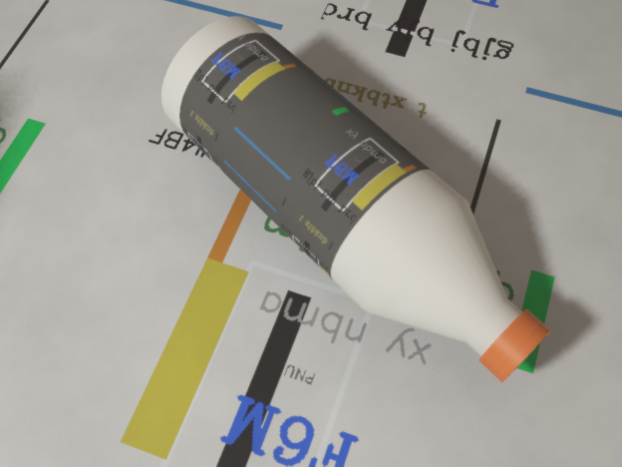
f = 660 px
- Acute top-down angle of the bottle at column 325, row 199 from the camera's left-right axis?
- 48°
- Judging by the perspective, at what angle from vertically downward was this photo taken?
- 26°
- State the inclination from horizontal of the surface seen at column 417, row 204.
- 9°
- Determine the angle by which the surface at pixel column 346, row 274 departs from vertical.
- 18°
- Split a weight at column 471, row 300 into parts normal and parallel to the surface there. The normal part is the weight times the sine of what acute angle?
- 60°
